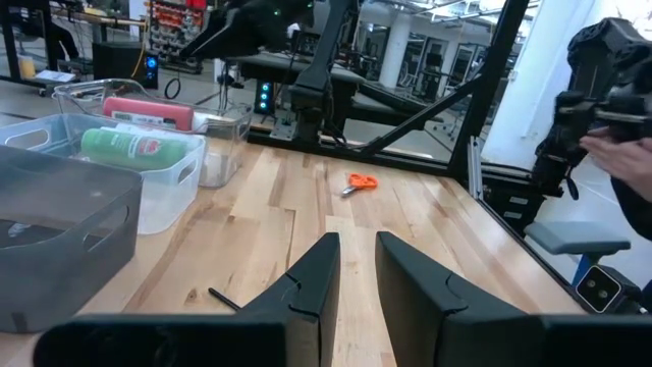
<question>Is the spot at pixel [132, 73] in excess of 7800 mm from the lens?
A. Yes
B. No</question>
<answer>B</answer>
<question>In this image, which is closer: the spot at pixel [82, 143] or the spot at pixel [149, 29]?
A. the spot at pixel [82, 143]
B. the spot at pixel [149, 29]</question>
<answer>A</answer>
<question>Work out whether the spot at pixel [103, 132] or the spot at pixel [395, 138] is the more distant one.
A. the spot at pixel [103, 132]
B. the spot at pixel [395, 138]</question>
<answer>B</answer>
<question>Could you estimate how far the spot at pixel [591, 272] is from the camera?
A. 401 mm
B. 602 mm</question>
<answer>A</answer>
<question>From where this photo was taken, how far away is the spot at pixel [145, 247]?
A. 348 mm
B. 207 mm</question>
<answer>A</answer>
